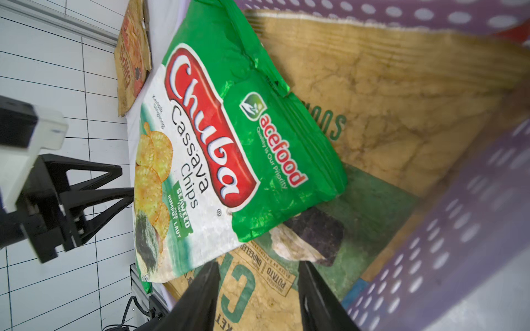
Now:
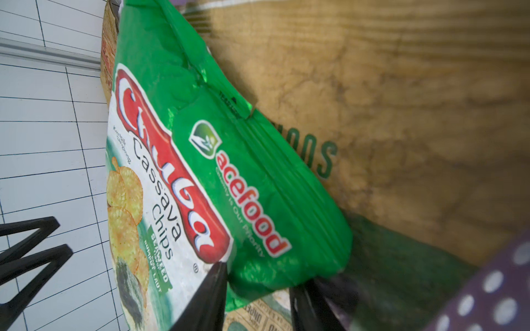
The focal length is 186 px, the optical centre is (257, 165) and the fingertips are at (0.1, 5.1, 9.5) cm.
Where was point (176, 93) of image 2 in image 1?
[234, 71]
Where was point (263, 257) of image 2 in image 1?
[285, 188]
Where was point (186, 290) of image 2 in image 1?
[207, 232]
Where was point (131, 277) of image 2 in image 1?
[149, 228]
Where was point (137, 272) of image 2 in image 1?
[156, 223]
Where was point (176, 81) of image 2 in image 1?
[235, 63]
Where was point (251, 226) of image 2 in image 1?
[280, 166]
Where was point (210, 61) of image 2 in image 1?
[263, 53]
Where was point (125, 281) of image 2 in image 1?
[143, 231]
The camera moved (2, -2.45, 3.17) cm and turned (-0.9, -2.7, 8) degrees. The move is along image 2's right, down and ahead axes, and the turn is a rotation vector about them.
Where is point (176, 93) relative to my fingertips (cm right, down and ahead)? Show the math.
Match in image 1: (234, 71)
Lens distortion: small
With the camera's turn undone = (234, 71) rotated by (0.9, 2.7, -8) degrees = (230, 71)
Shift in x = 230 - 176 = 54 px
Pixels from centre = 230 - 257 = -27 px
Depth = (focal length · move right - pixels from centre · move ahead) / shift = (186 · 2 - (-27) · 3.17) / 54 = (372 - (-85.59)) / 54 = 457.59 / 54 = 8.5 cm
Right of the camera ≈ -3.7 cm
Down from the camera ≈ -3.1 cm
Offset = (right, down, depth) - fingertips = (-3.7, -3.1, 8.5) - (0.1, 5.1, 9.5) = (-3.8, -8.2, -1.0) cm
Would the fingertips close on that exact spot? no
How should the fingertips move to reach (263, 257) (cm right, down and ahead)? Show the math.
Match in image 1: (285, 188)
Lens distortion: small
With the camera's turn undone = (285, 188) rotated by (0.9, 2.7, -8) degrees = (297, 180)
Shift in y = 180 - 257 = -77 px
Pixels from centre = 180 - 165 = 15 px
Depth = (focal length · move down - pixels from centre · move ahead) / shift = (186 · (-2.45) - 15 · 3.17) / (-77) = (-455.7 - 47.55) / (-77) = -503.25 / (-77) = 6.5 cm
Right of the camera ≈ 0.2 cm
Down from the camera ≈ 3.0 cm
Offset = (right, down, depth) - fingertips = (0.2, 3.0, 6.5) - (0.1, 5.1, 9.5) = (0.1, -2.1, -3.0) cm
Would the fingertips close on that exact spot? no
